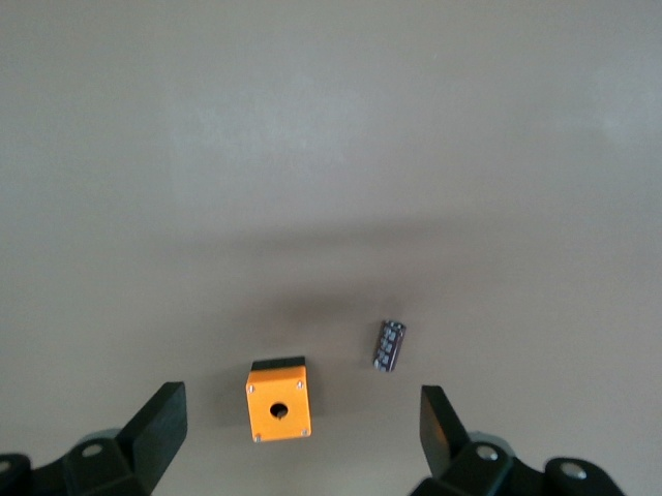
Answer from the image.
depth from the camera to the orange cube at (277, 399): 48.4 cm.
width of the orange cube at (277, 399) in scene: 7.4 cm.
